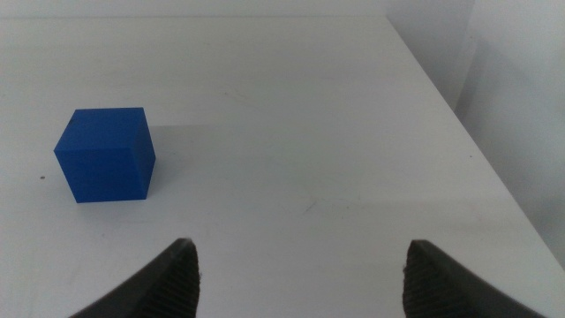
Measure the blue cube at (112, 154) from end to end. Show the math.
True size: about 7.3 cm
Edges: (57, 157), (154, 152)
Apparent size = sqrt((154 - 57)^2 + (157 - 152)^2) = 97 px
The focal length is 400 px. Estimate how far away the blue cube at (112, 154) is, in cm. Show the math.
Distance = focal length * true size / apparent size = 400 * 7.3 / 97 = 30.1 cm
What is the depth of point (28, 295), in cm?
24.2
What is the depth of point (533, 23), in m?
0.48
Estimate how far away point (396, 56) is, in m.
0.51
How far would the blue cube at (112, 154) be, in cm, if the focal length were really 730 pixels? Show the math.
Distance = focal length * true size / apparent size = 730 * 7.3 / 97 = 54.9 cm
